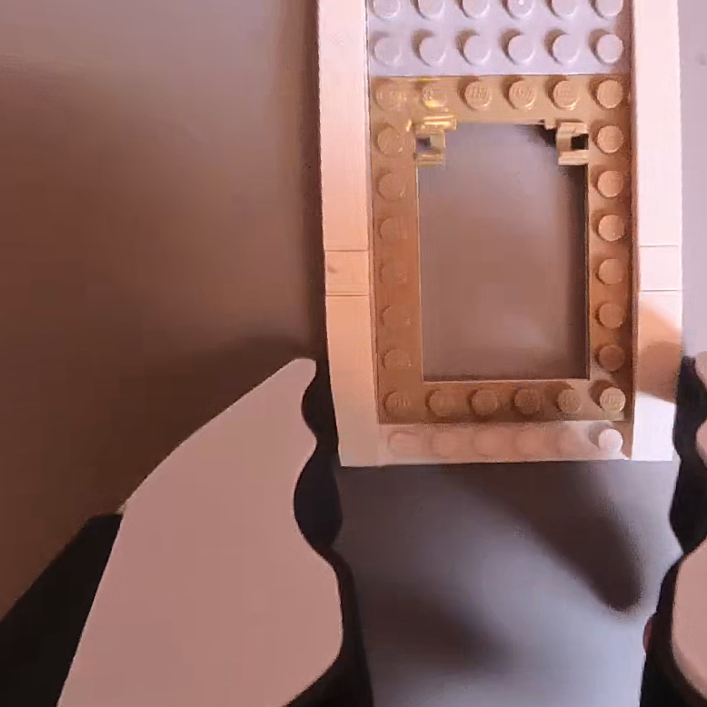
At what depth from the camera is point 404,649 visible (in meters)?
0.147

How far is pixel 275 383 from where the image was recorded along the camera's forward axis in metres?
0.121

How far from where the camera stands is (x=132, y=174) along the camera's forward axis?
0.157 metres

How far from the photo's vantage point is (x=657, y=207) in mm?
129

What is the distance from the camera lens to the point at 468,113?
0.455 feet

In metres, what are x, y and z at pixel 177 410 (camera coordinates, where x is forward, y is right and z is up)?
(0.156, -0.033, -0.012)

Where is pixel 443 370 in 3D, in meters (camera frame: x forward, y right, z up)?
(0.145, 0.019, -0.004)

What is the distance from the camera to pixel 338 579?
0.082 meters

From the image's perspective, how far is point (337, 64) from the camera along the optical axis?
0.470 ft

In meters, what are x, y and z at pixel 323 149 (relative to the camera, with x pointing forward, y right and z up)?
(0.144, -0.004, 0.037)

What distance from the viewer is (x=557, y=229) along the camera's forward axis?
5.52 inches

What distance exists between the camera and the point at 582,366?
0.139 meters
